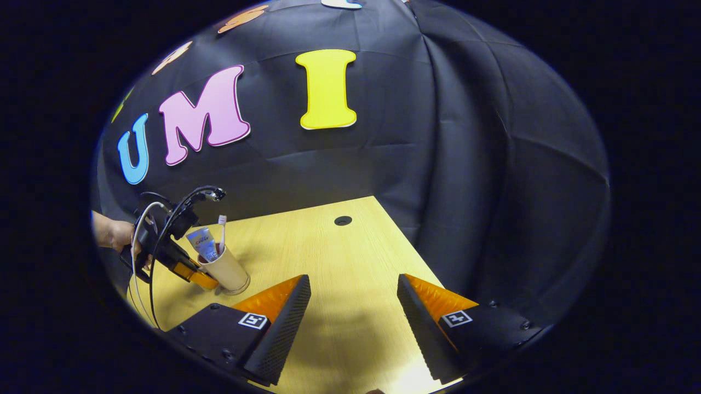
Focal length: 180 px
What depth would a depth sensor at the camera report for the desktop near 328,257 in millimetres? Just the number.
374
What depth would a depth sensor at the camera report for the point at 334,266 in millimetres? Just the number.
346
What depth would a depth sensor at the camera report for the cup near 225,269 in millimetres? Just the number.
249
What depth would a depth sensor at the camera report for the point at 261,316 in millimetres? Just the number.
67
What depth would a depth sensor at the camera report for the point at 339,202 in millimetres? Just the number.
651
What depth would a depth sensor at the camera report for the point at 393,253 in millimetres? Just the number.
361
